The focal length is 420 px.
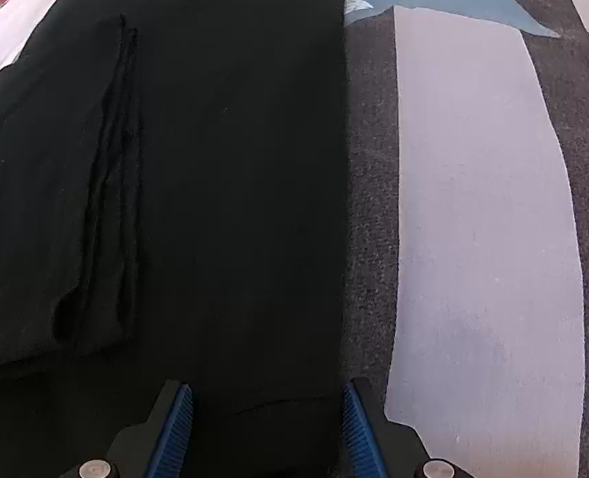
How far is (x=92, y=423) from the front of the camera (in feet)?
0.389

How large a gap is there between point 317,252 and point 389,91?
73 millimetres

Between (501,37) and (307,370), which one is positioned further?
(501,37)

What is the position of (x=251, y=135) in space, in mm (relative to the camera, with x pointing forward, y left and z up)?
(154, 16, 39)

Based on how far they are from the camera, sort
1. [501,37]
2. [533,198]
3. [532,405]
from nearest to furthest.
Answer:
1. [532,405]
2. [533,198]
3. [501,37]

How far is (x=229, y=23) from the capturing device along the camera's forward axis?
196 millimetres

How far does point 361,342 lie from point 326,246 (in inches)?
1.26

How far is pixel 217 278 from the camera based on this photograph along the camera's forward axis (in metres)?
0.131

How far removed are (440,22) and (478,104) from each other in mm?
58

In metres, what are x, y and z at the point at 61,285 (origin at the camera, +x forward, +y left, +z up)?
(0.137, 0.085, -0.016)

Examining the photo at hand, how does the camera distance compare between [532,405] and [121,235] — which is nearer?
[532,405]

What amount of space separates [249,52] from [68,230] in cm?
11.0

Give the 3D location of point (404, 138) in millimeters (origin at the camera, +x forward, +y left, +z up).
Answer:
(142, -39, 36)

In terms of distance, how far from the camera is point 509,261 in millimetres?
113

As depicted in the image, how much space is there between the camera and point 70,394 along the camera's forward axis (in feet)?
0.409

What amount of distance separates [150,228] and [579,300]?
143 mm

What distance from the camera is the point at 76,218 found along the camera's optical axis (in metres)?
0.149

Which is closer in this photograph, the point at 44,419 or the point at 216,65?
the point at 44,419

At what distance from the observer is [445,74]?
0.501 feet

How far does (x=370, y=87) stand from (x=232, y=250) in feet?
0.276

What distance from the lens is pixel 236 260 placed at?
0.133 meters

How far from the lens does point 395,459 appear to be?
0.078 metres

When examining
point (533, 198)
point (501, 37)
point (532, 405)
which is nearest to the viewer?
point (532, 405)
